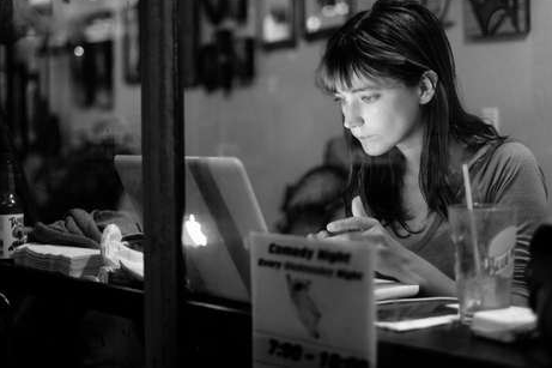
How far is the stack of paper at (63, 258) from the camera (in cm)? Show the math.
Edge pixels: (13, 256), (102, 265)
True size: about 20.4 cm
Apparent size = sqrt((102 - 13)^2 + (265 - 256)^2) = 89 px
Focal length: about 700 px
Depth = focal length * true size / apparent size = 700 * 20.4 / 89 = 160.4 cm
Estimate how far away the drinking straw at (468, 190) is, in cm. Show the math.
Edge pixels: (464, 164), (470, 210)
True size: about 6.9 cm
Apparent size = sqrt((470 - 464)^2 + (210 - 164)^2) = 46 px
Depth = focal length * true size / apparent size = 700 * 6.9 / 46 = 105.0 cm
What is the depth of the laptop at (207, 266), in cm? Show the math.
Edge pixels: (116, 155), (248, 301)
True size: about 34.6 cm
Apparent size = sqrt((248 - 116)^2 + (301 - 155)^2) = 197 px
Depth = focal length * true size / apparent size = 700 * 34.6 / 197 = 122.9 cm
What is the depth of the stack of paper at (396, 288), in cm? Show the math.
Edge pixels: (374, 289), (419, 291)
True size: about 8.0 cm
Apparent size = sqrt((419 - 374)^2 + (291 - 289)^2) = 45 px
Depth = focal length * true size / apparent size = 700 * 8.0 / 45 = 124.4 cm
